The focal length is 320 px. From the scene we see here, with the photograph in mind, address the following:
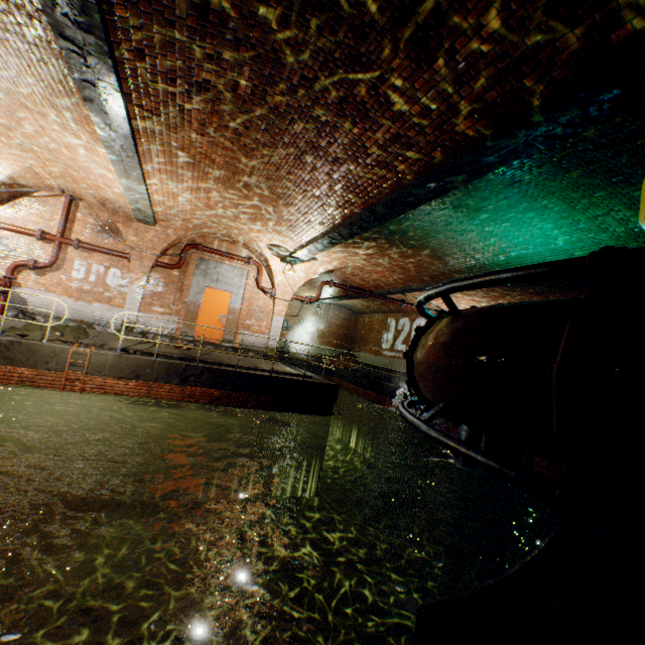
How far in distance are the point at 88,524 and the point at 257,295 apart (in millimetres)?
8957

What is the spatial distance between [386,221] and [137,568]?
34.5 feet

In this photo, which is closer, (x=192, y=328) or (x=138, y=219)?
(x=138, y=219)

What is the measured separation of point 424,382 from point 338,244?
697 centimetres

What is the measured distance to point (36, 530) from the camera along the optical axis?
8.36 metres

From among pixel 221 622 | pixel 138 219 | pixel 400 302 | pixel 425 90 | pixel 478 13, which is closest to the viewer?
pixel 478 13

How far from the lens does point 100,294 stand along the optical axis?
11.3 metres

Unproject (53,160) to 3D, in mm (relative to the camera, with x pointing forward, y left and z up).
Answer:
(8273, 6890, 4150)

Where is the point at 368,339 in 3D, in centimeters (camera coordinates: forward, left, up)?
(2434, -346, -126)

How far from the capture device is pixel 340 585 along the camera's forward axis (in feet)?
30.4

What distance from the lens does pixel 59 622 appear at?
22.0 feet

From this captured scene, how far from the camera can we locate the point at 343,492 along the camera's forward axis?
587 inches

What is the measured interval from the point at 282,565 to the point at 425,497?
7196mm

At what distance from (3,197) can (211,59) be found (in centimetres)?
1055

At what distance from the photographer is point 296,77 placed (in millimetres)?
4230

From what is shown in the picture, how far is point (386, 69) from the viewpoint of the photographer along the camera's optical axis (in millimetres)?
3828

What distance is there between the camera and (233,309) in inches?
513

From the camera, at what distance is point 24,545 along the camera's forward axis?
26.1 feet

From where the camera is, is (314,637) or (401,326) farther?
(401,326)

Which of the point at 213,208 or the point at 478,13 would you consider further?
the point at 213,208

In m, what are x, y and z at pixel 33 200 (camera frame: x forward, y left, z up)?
(10.55, 9.45, 4.01)

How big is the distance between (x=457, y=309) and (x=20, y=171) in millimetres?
12461

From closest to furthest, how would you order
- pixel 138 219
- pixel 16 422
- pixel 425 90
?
pixel 425 90 → pixel 16 422 → pixel 138 219
